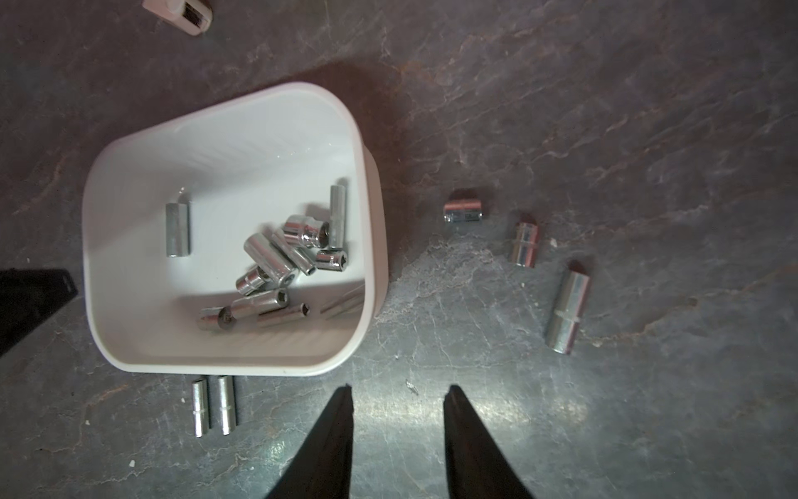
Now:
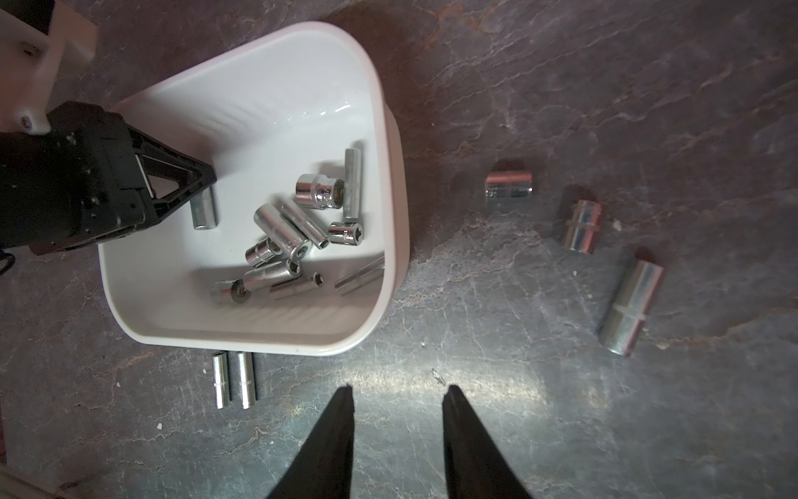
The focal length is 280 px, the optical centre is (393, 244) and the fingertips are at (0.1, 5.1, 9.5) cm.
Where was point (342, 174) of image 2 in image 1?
[327, 208]
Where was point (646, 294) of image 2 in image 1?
[578, 300]
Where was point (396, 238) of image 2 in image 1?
[374, 262]
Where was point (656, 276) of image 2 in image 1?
[585, 284]
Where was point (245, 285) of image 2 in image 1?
[232, 312]
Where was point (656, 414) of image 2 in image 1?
[596, 405]
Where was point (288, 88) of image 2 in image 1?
[277, 132]
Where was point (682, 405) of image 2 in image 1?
[616, 394]
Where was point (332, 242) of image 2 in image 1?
[319, 269]
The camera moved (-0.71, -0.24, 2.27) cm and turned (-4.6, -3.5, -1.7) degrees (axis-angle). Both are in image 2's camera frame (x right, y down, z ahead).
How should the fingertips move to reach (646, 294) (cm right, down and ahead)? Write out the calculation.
Match in image 1: (578, 300)
Lens distortion: small
With the camera's turn undone = (578, 300) rotated by (4.6, 3.5, 1.7) degrees = (599, 285)
Disparity in x = 599 - 646 = -47 px
Pixels from centre = 599 - 393 = 206 px
Depth = (focal length × move right - pixels from centre × move ahead) / disparity = (280 × (-0.71) - 206 × 2.27) / (-47) = (-198.8 - 467.62) / (-47) = -666.42 / (-47) = 14.2 cm
Right of the camera ≈ 12.9 cm
Down from the camera ≈ 2.4 cm
Offset = (right, down, depth) - fingertips = (12.9, 2.4, 14.2) - (0.1, 5.1, 9.5) = (12.8, -2.7, 4.7) cm
Would closing now pinch that exact spot? no
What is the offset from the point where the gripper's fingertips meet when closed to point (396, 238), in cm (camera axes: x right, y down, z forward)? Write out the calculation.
Match in image 1: (374, 262)
Lens distortion: small
With the camera's turn undone = (374, 262) rotated by (4.6, 3.5, 1.7) degrees = (391, 239)
Disparity in x = 391 - 396 = -5 px, too small to triangulate
Depth ≈ 13.5 cm
Right of the camera = (x - centre x) × depth / focal length = (396 - 393) × 13.5 / 280 = 0.1 cm
Down from the camera = (y - centre y) × depth / focal length = (238 - 244) × 13.5 / 280 = -0.3 cm
Offset = (right, down, depth) - fingertips = (0.1, -0.3, 13.5) - (0.1, 5.1, 9.5) = (0.0, -5.4, 4.0) cm
Would closing now pinch that exact spot? no
